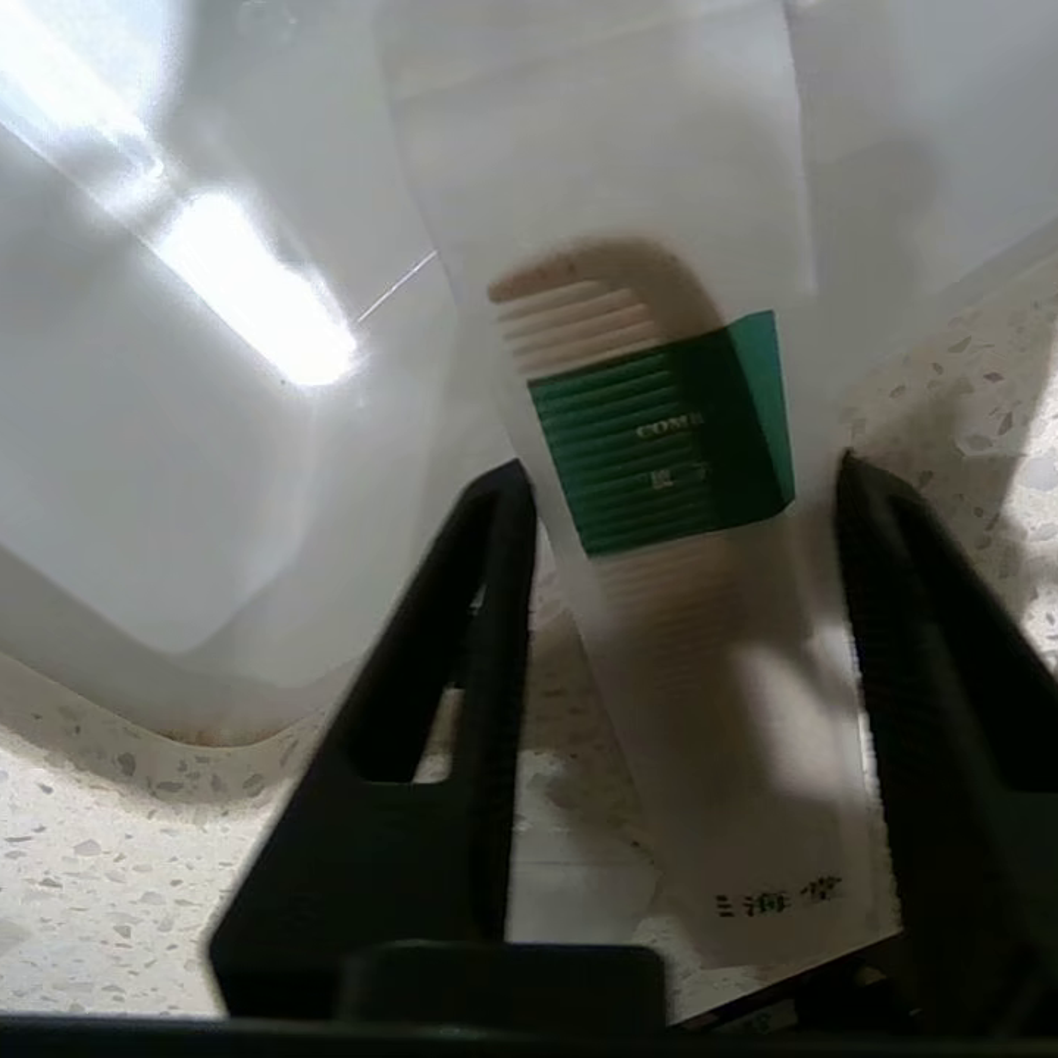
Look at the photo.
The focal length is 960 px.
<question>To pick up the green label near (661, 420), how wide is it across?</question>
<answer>Approx. 3.0 centimeters.</answer>
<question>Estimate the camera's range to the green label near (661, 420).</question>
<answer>Approx. 11.7 centimeters.</answer>
